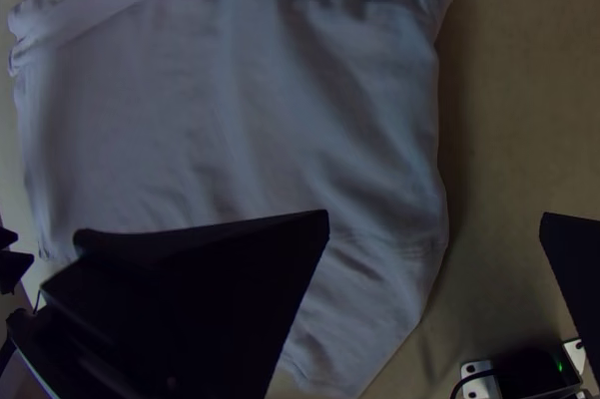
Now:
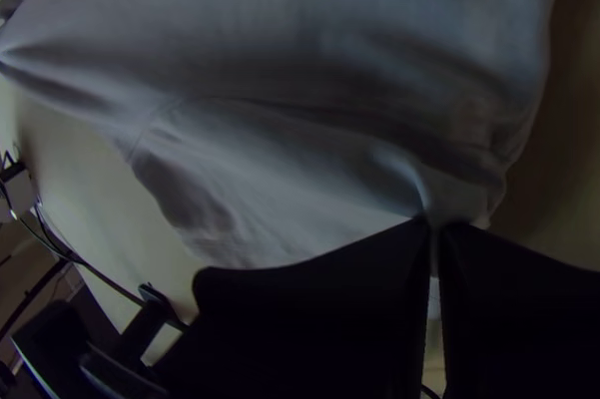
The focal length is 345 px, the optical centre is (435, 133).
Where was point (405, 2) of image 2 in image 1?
[355, 181]
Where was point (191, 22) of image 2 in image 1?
[230, 203]
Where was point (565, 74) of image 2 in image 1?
[455, 194]
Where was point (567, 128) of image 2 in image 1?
[466, 223]
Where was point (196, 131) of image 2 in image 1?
hidden
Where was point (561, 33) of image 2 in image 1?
[446, 173]
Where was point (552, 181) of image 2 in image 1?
[468, 255]
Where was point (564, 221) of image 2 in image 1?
[487, 277]
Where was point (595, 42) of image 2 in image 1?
[468, 171]
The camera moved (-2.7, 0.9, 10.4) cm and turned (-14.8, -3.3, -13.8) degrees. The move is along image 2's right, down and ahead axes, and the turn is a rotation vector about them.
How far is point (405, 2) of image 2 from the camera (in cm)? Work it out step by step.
In image 1: (355, 181)
Lens distortion: too large to triangulate
Estimated depth ≈ 11.2 cm
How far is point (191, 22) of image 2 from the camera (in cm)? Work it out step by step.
In image 1: (230, 203)
Lens distortion: too large to triangulate
Estimated depth ≈ 11.9 cm
